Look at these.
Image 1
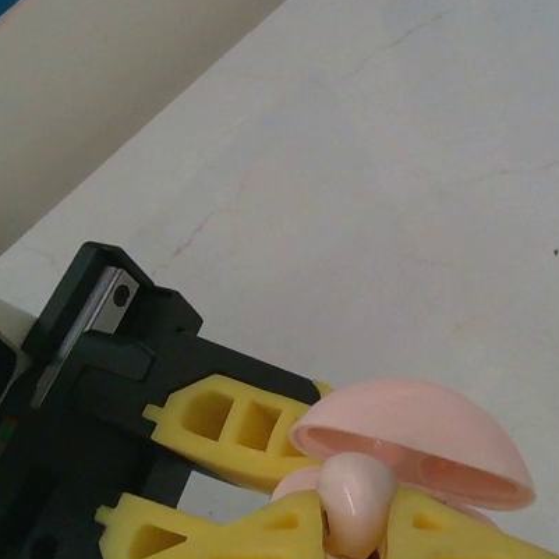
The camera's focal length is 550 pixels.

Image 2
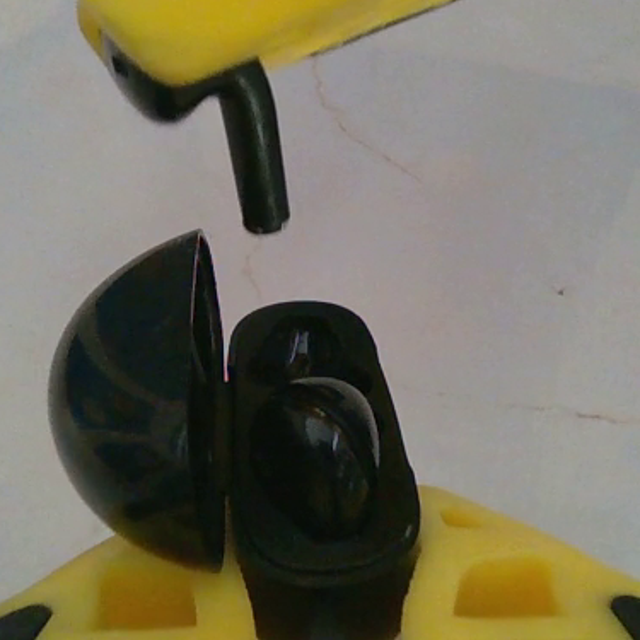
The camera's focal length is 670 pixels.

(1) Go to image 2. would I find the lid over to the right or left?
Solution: left
